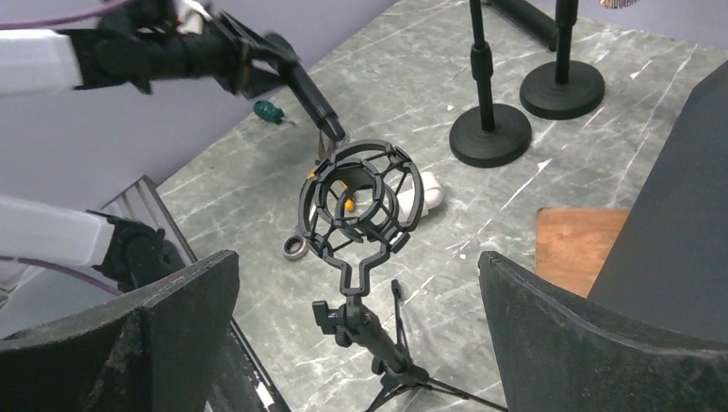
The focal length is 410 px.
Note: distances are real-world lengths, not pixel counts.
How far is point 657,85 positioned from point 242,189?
2.023 feet

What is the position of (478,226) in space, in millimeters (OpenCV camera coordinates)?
(139, 25, 492)

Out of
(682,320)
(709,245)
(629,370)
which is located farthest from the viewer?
(709,245)

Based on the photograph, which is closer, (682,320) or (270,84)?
(682,320)

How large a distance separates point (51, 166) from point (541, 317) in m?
0.806

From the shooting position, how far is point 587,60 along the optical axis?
0.593 meters

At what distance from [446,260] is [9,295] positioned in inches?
28.98

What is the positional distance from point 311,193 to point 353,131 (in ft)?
1.202

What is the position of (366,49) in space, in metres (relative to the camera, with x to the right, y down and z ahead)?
(0.005, -0.303, 0.793)

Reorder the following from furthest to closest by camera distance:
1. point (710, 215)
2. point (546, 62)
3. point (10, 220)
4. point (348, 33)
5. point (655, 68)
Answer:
1. point (348, 33)
2. point (546, 62)
3. point (655, 68)
4. point (10, 220)
5. point (710, 215)

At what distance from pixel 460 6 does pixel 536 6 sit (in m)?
0.140

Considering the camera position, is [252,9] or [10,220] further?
[252,9]

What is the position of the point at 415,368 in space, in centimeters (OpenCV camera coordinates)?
(4.5, 14.2, 35.6)

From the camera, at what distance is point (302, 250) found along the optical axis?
0.549m

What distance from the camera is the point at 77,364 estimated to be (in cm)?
7.0

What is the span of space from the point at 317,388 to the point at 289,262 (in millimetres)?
173

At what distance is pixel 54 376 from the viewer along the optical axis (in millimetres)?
65

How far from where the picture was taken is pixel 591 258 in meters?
0.414

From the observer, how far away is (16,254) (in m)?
0.400

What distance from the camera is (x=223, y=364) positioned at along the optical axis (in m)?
0.494

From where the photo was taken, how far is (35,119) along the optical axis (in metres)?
0.627

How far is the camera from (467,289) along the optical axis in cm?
45.1

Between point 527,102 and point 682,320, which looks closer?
point 682,320
